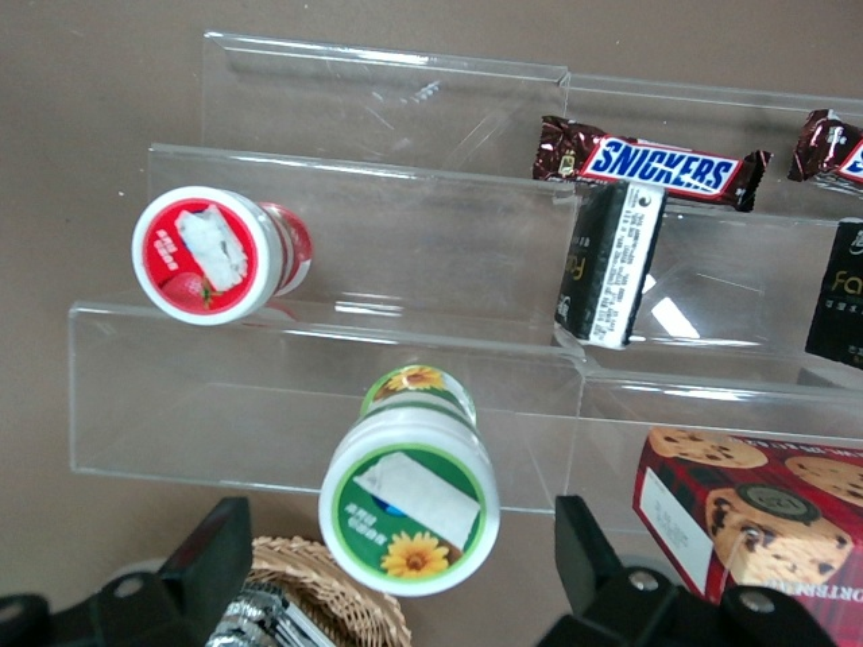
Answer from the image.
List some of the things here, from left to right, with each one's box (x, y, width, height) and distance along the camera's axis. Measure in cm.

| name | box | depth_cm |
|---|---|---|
| clear acrylic display stand | [70, 35, 793, 497] | 37.1 |
| clear acrylic display stand | [202, 32, 366, 146] | 35.5 |
| wicker basket | [249, 536, 162, 111] | 40.2 |
| white green gum container | [318, 365, 182, 232] | 15.3 |
| Snickers chocolate bar | [533, 116, 238, 96] | 32.4 |
| clear acrylic display stand | [566, 74, 297, 146] | 36.0 |
| red cookie box | [634, 426, 229, 221] | 17.0 |
| Snickers chocolate bar | [787, 109, 76, 86] | 32.0 |

